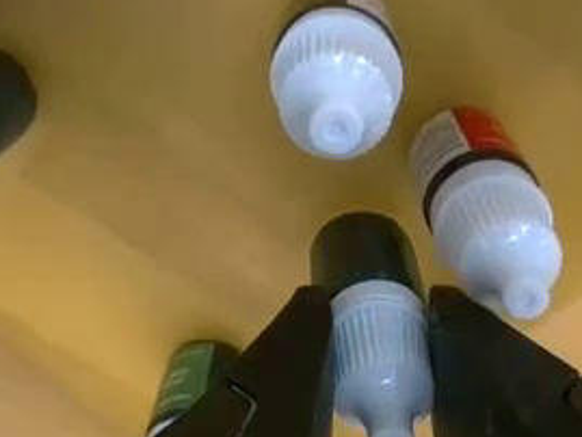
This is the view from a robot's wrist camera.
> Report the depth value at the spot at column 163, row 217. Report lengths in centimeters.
The spot at column 163, row 217 sits 14.2 centimeters from the camera.
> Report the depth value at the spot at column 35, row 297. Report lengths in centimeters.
The spot at column 35, row 297 sits 15.3 centimeters from the camera.
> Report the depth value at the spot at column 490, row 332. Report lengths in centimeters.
The spot at column 490, row 332 sits 8.8 centimeters from the camera.
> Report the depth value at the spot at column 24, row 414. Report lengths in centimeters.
The spot at column 24, row 414 sits 16.8 centimeters from the camera.
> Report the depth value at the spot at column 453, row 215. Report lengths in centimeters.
The spot at column 453, row 215 sits 9.9 centimeters from the camera.
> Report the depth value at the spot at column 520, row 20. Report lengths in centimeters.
The spot at column 520, row 20 sits 12.0 centimeters from the camera.
